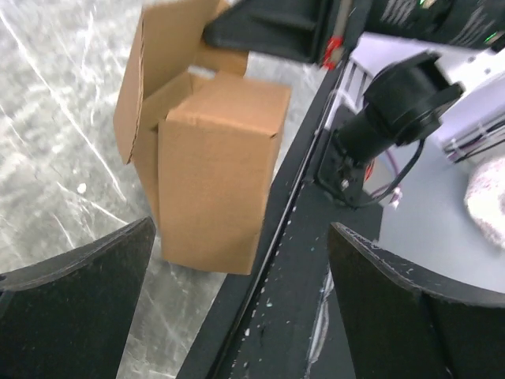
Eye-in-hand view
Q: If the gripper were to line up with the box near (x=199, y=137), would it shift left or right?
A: Left
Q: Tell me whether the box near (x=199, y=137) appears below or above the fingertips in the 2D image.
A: Above
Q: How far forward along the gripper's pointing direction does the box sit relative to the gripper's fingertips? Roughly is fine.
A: 4 cm
